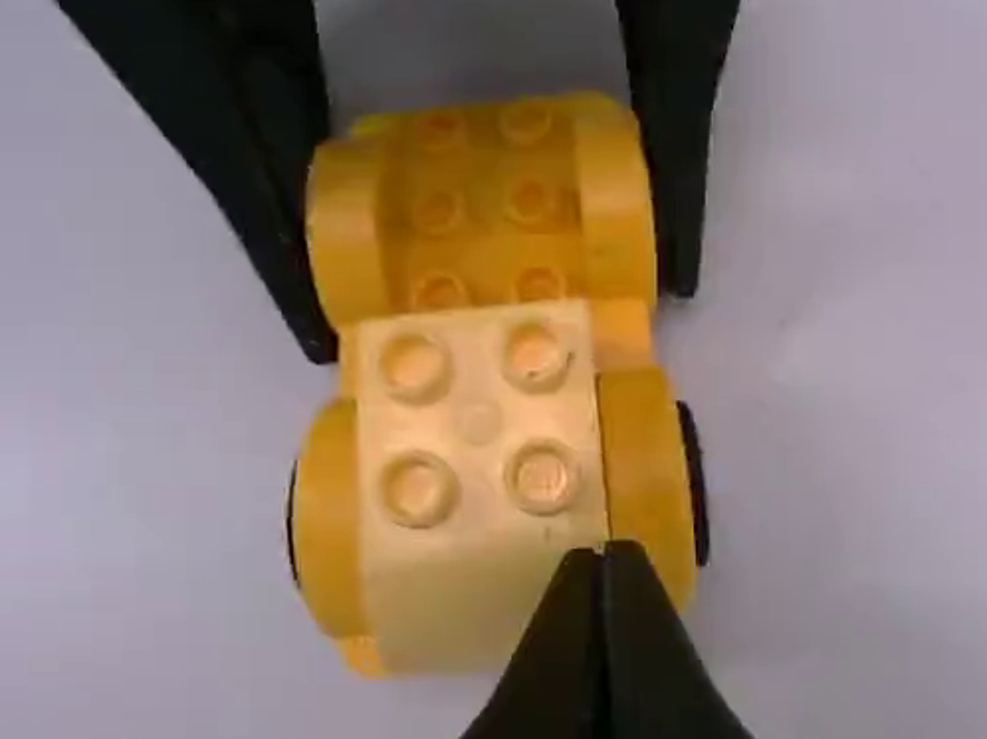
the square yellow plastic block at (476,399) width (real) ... 1.3 inches
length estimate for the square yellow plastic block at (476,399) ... 2.0 inches
